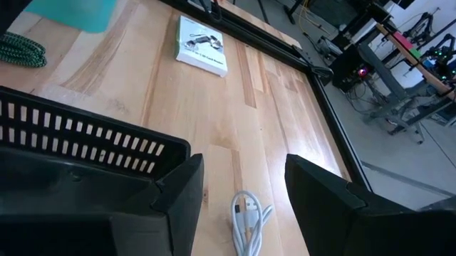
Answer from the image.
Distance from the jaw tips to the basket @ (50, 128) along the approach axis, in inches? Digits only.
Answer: 2.4
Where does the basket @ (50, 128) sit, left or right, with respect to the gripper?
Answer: left
